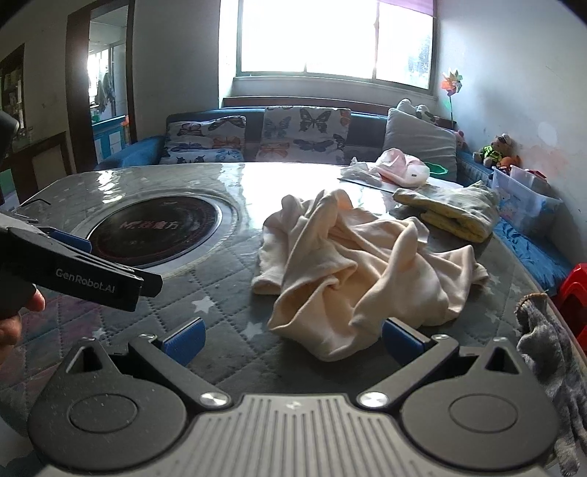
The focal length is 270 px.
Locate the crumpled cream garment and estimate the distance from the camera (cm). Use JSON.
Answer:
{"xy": [352, 272], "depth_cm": 25.9}

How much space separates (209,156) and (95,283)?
1.78 m

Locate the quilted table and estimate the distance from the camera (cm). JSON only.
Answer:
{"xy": [228, 257], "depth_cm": 32.3}

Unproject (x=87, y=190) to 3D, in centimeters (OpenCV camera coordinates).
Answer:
(-52.4, -16.3, 53.7)

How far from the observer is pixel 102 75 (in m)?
2.65

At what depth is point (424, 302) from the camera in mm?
222

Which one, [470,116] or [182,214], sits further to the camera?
[470,116]

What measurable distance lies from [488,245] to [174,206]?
55.1 cm

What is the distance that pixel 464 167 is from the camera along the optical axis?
5.364ft

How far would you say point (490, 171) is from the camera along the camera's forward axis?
1397 millimetres

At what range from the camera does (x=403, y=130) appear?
1712 mm

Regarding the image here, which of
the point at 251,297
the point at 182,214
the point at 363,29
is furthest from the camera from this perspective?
the point at 363,29

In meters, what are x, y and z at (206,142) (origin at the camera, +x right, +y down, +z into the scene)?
(-0.617, -0.789, 1.745)

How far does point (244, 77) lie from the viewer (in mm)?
2200

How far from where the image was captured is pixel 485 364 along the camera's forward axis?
60 millimetres

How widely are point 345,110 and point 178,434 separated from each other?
200.8cm

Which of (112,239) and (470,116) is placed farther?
(470,116)

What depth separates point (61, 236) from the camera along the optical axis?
181 mm

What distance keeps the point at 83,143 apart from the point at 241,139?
1.85 m

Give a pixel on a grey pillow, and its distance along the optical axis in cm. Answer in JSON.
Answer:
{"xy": [422, 147], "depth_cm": 169.9}
